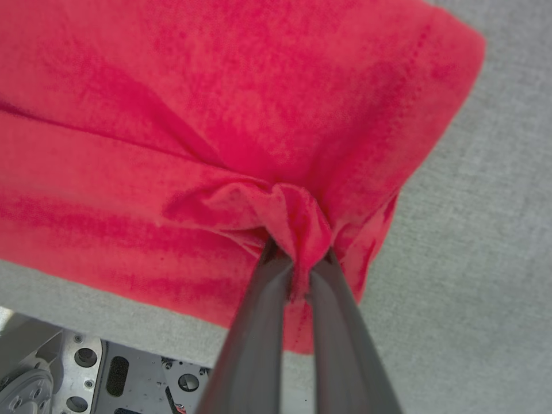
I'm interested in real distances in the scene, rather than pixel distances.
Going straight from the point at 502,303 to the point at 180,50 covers 6 inches.
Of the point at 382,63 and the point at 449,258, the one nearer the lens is the point at 382,63.
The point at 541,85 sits 3 inches from the camera.
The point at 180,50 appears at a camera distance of 4 inches.
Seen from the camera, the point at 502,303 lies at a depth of 4 inches.
